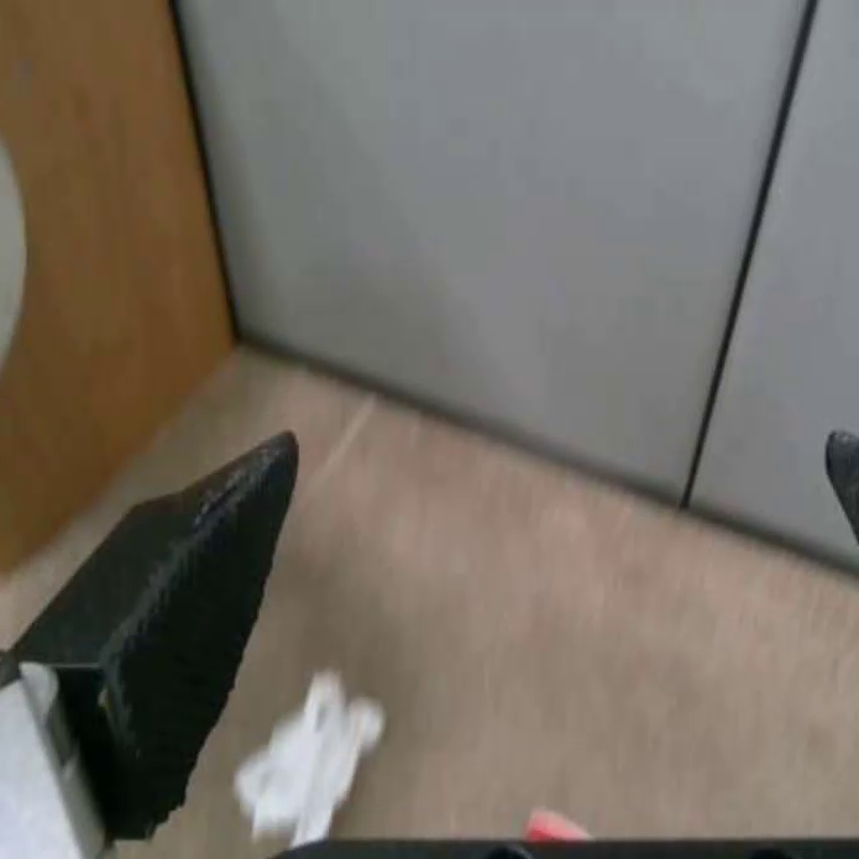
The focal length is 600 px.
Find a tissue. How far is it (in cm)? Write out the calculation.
Pixel: (308, 747)
Endpoints: (269, 737), (348, 794)
Apparent size = sqrt((348 - 269)^2 + (794 - 737)^2) = 97 px
Actual size ≈ 6.2 cm
Distance from the camera = focal length * actual size / apparent size = 600 * 6.2 / 97 = 38.4 cm
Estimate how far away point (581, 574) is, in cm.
50.5
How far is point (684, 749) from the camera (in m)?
0.418
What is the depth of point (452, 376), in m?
0.661
